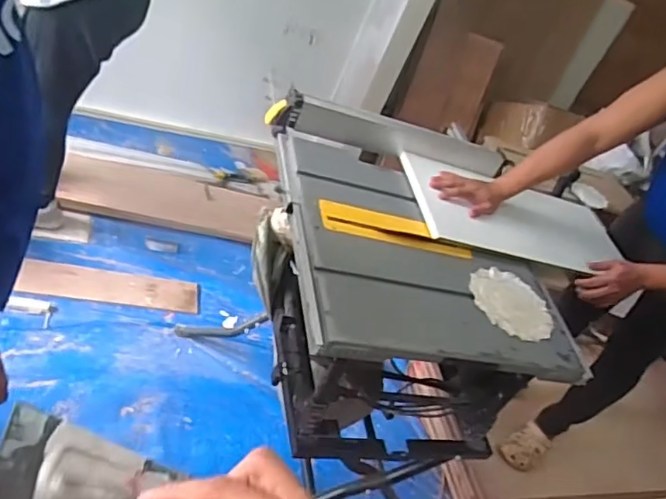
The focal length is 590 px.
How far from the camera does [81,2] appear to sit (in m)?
1.49

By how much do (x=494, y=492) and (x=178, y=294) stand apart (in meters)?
1.24

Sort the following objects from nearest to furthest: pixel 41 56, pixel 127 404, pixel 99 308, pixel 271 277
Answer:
pixel 271 277
pixel 41 56
pixel 127 404
pixel 99 308

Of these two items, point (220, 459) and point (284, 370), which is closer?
point (284, 370)

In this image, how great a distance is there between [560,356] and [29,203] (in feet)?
3.24

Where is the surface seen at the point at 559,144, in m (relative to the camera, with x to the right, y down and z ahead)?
(0.539, -0.249, 1.391)

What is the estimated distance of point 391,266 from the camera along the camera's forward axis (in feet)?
3.89

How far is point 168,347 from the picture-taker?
190.9cm

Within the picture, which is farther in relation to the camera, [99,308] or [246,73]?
[246,73]

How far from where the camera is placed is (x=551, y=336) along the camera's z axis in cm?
119.9

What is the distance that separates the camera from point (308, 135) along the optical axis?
4.693ft

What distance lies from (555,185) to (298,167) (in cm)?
141.8

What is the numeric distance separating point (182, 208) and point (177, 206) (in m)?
0.02

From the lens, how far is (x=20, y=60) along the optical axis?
29.65 inches

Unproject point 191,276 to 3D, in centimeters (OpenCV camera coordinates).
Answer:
(-50.5, 9.8, 214.7)

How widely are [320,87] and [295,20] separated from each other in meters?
0.31

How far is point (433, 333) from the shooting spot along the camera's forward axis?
1.11 metres

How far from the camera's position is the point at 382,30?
2539 mm

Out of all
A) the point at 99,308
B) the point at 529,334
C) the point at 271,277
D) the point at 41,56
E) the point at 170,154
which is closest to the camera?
the point at 529,334

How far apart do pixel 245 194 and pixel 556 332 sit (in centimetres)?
165.4

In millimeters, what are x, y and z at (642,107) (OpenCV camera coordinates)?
(708, -325, 1334)

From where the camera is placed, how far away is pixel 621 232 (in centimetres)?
165.4

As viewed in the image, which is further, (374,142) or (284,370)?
(374,142)
